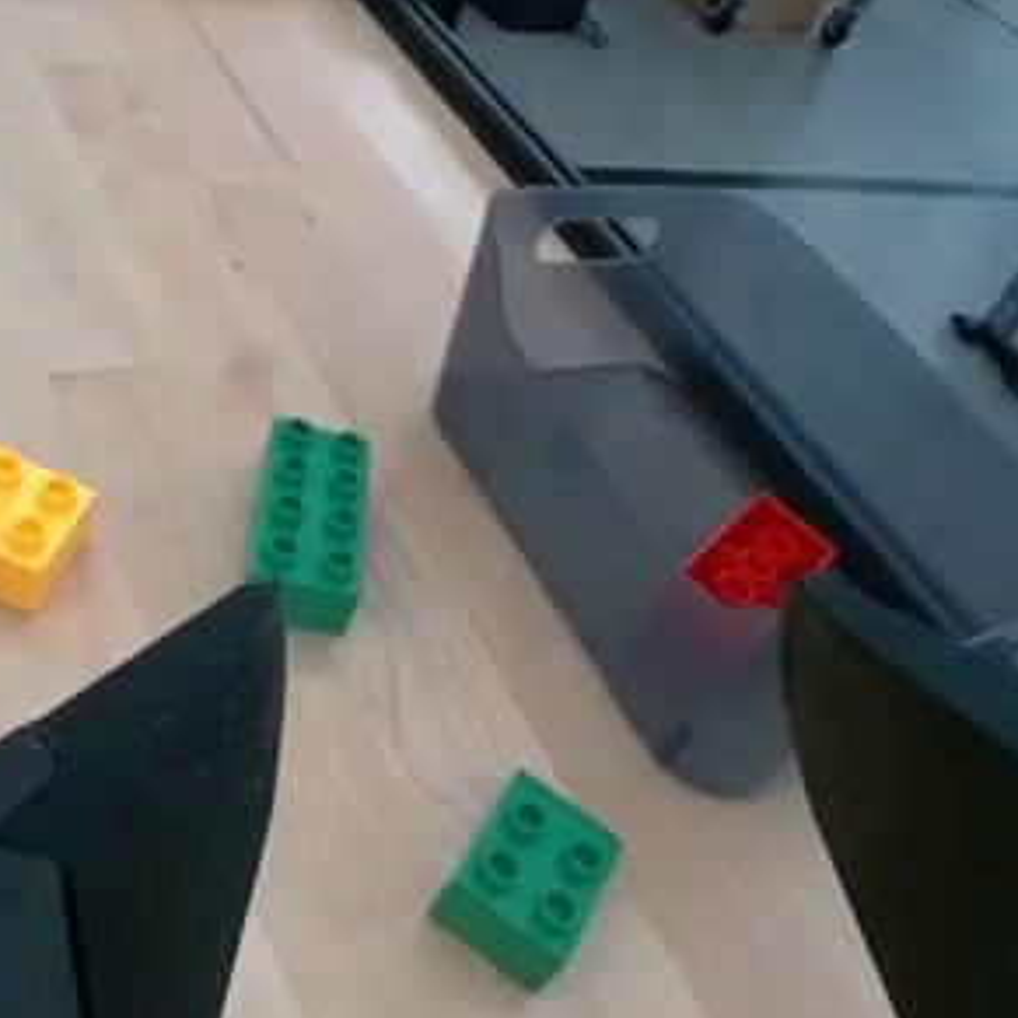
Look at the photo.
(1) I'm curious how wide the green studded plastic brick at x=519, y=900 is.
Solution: approximately 30mm
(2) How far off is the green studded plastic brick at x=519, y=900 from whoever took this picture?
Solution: approximately 261mm
